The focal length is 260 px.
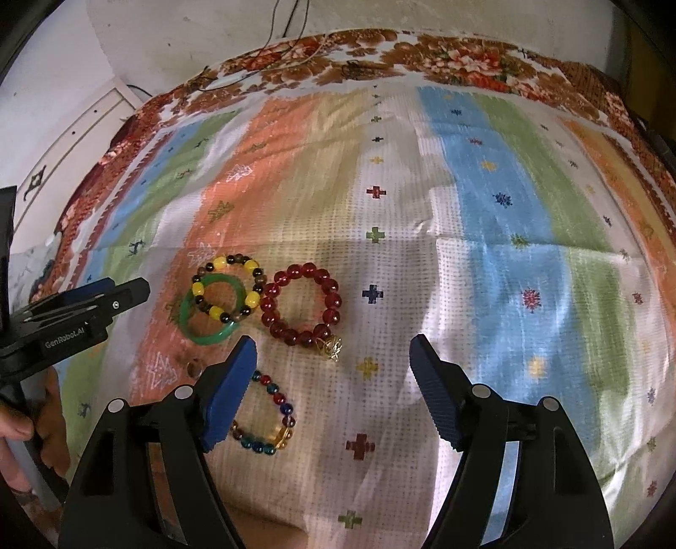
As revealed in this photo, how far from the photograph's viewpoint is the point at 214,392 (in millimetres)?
73

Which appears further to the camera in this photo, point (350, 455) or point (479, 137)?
point (479, 137)

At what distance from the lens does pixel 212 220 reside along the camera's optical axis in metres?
0.29

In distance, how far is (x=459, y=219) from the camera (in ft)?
0.73

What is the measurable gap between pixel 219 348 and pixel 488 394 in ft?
0.67

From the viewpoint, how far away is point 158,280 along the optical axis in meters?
0.26

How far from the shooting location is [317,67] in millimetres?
520

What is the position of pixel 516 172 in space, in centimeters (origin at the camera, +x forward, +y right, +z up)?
(24.9, 22.6, 13.2)

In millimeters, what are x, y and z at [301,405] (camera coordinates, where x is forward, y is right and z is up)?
(171, -25, -93)

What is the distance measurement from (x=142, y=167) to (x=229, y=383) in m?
0.64

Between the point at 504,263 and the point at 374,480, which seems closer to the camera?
the point at 374,480

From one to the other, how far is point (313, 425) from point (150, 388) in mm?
167

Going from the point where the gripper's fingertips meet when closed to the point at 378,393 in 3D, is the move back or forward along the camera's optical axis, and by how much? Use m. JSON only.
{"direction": "forward", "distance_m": 0.037}

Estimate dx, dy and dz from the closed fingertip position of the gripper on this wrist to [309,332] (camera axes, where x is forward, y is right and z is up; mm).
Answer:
(63, -22, -6)

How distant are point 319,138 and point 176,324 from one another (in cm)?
30.5

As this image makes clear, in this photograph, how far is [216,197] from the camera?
0.31 metres

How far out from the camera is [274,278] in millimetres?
220

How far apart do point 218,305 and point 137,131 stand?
87.8 cm

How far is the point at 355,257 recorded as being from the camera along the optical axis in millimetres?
222

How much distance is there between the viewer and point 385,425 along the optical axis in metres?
0.15

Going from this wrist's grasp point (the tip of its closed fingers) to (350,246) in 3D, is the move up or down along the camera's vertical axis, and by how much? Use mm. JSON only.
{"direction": "up", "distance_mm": 63}

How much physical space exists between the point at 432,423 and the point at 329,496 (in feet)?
0.29

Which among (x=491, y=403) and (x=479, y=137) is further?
(x=479, y=137)

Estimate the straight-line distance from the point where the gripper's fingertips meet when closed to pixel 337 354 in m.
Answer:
0.06

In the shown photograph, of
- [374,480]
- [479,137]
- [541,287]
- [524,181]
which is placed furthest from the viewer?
[479,137]

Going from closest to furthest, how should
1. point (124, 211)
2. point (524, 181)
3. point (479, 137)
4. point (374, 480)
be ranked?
point (374, 480), point (524, 181), point (479, 137), point (124, 211)

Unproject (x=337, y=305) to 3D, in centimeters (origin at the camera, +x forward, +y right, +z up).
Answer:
(20.2, 0.1, -2.3)
